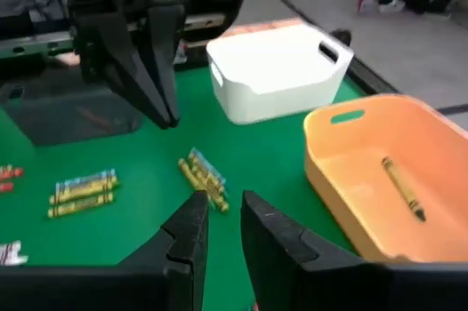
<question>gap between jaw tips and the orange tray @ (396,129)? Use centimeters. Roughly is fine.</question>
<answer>around 34 centimeters</answer>
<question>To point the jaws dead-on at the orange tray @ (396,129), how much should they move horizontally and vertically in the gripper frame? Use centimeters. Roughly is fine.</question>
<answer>right: 23 centimeters, down: 3 centimeters</answer>
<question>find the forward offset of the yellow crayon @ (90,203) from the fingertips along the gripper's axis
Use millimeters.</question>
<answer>around 217 millimeters</answer>
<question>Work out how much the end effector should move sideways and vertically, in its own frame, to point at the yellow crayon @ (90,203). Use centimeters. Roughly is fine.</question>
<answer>left: 15 centimeters, down: 12 centimeters</answer>
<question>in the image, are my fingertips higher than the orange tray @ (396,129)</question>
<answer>no</answer>
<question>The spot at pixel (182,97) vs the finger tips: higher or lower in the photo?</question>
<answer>higher</answer>
